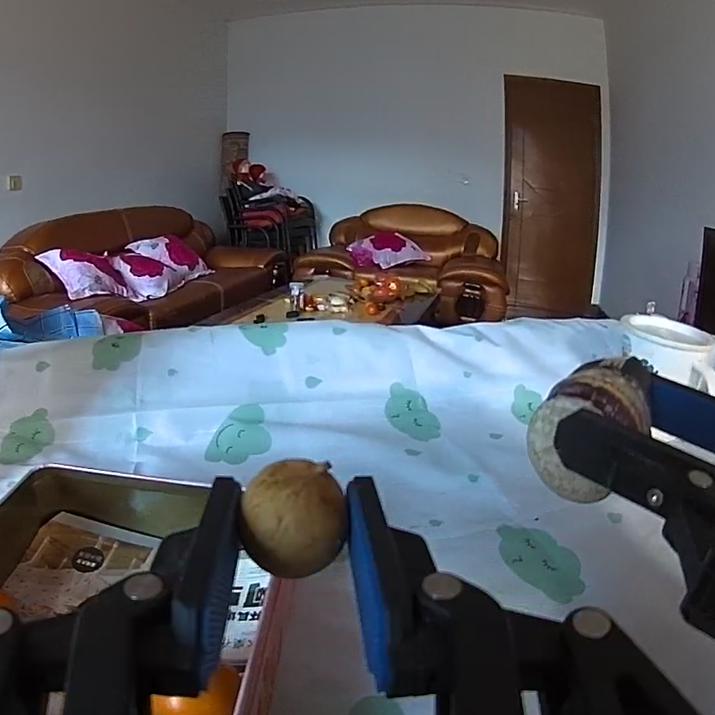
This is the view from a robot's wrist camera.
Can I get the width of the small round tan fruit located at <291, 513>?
Approximately 2.3 centimetres
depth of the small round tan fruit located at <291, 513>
Approximately 10.3 centimetres
